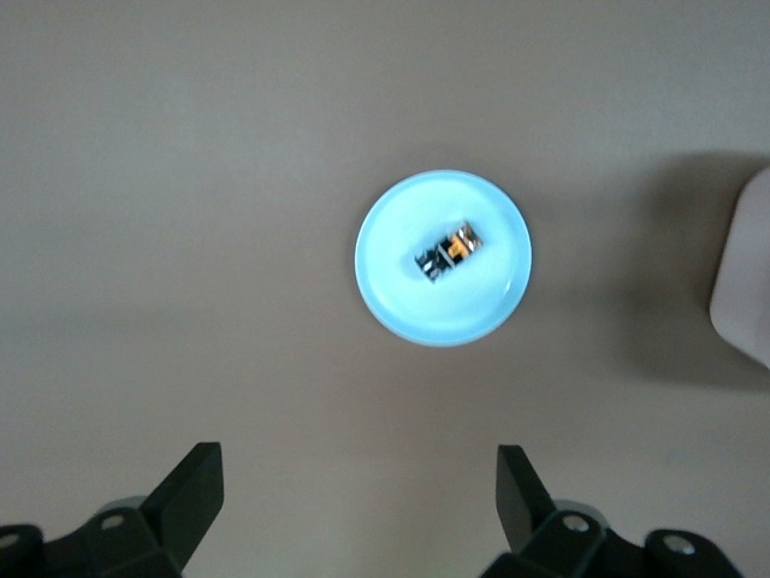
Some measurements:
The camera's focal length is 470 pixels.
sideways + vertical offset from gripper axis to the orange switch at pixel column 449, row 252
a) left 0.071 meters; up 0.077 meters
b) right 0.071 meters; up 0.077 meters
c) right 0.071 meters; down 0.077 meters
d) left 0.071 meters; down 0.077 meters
b
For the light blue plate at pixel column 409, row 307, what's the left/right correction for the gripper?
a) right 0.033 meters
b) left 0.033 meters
a
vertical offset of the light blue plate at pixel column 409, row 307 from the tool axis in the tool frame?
up 0.016 meters
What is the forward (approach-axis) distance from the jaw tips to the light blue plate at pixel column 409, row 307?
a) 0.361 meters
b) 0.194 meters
a
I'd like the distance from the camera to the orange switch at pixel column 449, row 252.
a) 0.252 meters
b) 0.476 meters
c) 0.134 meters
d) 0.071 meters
b
